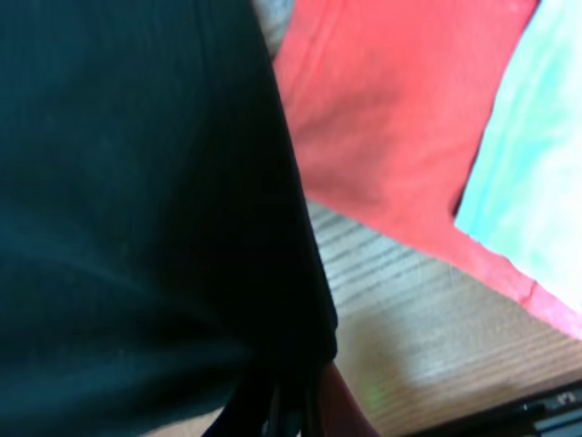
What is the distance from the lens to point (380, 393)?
0.267m

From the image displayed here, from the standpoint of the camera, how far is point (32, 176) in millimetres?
183

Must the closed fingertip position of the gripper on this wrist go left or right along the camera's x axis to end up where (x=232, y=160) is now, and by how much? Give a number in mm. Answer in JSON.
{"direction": "left", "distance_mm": 27}

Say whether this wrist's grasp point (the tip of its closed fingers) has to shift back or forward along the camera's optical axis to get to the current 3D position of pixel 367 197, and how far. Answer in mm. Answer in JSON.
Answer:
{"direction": "forward", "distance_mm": 106}

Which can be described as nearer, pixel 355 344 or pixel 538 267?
pixel 538 267

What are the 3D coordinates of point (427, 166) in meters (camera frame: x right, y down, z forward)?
(0.067, -0.025, 0.193)

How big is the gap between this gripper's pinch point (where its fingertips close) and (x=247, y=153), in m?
0.112

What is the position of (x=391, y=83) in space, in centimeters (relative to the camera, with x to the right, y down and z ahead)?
(4.5, -6.1, 17.6)

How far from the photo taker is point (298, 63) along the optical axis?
17.4 centimetres

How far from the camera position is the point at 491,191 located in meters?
0.193

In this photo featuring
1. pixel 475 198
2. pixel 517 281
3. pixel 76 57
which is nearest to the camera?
pixel 76 57

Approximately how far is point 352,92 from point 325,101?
0.49 inches

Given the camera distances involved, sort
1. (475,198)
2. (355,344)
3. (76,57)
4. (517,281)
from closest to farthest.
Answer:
1. (76,57)
2. (475,198)
3. (517,281)
4. (355,344)

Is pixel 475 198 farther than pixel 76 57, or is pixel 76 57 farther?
pixel 475 198

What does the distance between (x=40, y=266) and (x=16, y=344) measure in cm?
4.2

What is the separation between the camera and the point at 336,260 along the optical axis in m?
0.221

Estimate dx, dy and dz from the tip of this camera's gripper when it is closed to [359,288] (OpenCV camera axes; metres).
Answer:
(0.040, 0.006, 0.134)

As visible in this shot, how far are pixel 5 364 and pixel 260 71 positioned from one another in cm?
19.0

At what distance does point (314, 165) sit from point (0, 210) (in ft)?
0.498

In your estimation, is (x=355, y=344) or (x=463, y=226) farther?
(x=355, y=344)

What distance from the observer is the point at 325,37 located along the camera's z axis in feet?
0.552

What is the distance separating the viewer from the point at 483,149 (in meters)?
0.187

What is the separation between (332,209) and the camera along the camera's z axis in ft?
0.669

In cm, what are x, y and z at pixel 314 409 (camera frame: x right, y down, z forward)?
(0.4, 3.0, 6.1)

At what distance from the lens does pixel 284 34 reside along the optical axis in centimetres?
17.0

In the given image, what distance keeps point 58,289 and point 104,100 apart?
94 mm

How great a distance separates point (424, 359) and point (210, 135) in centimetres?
19.4
